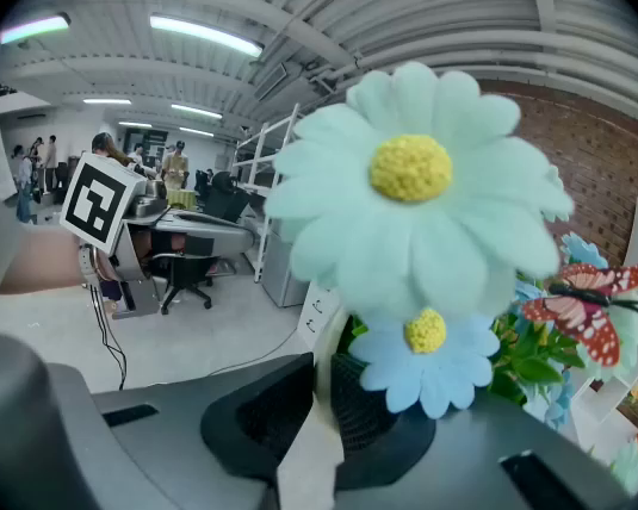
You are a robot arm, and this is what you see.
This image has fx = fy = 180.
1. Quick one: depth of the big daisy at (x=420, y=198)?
About 5.7 cm
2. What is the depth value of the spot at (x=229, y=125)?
About 347.3 cm
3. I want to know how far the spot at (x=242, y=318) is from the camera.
About 147.0 cm
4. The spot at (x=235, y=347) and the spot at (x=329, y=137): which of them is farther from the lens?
The spot at (x=235, y=347)
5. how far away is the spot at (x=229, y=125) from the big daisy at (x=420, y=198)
About 497.4 cm
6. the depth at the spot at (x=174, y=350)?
About 99.0 cm
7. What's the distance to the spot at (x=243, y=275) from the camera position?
About 209.5 cm
